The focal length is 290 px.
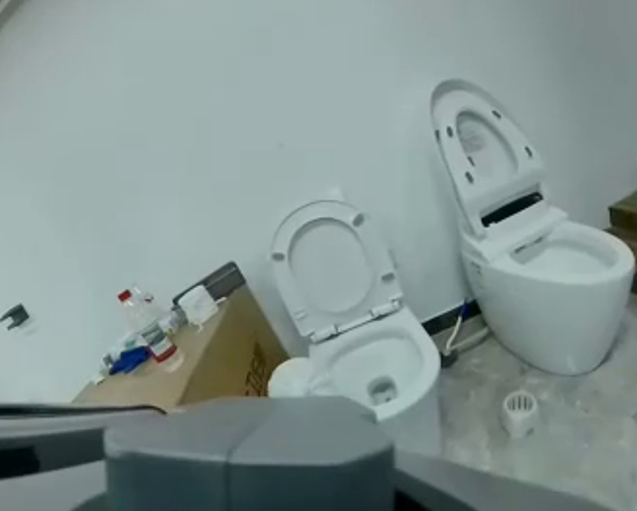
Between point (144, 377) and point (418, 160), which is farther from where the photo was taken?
point (418, 160)

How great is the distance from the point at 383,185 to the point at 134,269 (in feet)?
3.653

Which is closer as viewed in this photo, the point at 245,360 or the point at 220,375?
the point at 220,375

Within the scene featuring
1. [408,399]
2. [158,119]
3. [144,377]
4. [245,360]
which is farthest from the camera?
[158,119]

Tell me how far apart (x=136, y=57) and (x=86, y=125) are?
1.184 ft

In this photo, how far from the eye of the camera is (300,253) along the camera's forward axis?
905 mm

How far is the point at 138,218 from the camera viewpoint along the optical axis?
1.105 metres

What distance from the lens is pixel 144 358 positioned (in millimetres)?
779

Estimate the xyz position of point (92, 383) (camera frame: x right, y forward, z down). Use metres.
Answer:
(-0.774, 0.761, 0.426)

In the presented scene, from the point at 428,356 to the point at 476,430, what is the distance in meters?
0.400

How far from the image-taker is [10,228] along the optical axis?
3.440ft

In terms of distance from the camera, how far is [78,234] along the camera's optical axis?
1.093m

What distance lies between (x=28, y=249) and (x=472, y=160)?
2049mm

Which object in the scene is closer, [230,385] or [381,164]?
[230,385]

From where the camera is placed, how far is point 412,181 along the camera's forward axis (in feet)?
3.836

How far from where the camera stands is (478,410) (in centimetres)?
85.9

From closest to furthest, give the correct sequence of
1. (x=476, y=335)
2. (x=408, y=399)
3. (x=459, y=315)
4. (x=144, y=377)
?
(x=408, y=399) → (x=144, y=377) → (x=476, y=335) → (x=459, y=315)

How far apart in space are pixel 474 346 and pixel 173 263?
132.7cm

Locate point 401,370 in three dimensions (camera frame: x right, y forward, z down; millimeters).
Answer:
(268, 871, 353)

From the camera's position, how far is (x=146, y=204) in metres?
1.098

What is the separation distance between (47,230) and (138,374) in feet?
3.330

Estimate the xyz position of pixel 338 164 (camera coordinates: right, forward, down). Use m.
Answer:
(0.082, 1.132, -0.352)

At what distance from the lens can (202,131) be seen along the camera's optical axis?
1061 millimetres
